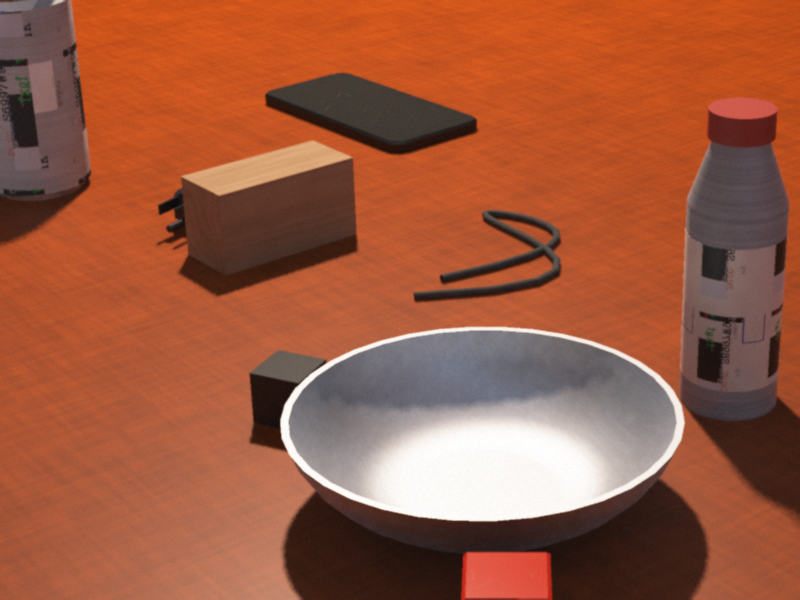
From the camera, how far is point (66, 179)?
3.526 ft

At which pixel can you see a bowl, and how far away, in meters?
[482,436], 0.770 meters

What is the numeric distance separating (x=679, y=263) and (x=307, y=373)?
0.27 meters

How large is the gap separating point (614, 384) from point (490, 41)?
66.5 cm

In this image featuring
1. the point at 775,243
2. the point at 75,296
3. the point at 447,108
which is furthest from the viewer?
the point at 447,108

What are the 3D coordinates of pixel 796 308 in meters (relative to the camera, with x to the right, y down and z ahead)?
(0.210, 0.004, 0.893)

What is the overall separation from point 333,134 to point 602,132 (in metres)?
0.19

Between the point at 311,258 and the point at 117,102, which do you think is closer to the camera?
the point at 311,258

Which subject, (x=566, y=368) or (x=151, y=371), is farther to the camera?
(x=151, y=371)

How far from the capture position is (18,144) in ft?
3.46

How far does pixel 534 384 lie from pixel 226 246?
0.806 ft

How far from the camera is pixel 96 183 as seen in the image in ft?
3.62

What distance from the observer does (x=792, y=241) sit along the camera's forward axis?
38.41 inches

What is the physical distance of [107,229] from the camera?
1.03 metres

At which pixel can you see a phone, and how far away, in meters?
[371,112], 1.191 meters

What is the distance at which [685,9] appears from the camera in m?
1.44

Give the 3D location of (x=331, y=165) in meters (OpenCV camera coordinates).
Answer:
(-0.040, -0.078, 0.980)

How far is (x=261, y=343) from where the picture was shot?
877 millimetres

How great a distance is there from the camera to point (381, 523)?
655mm
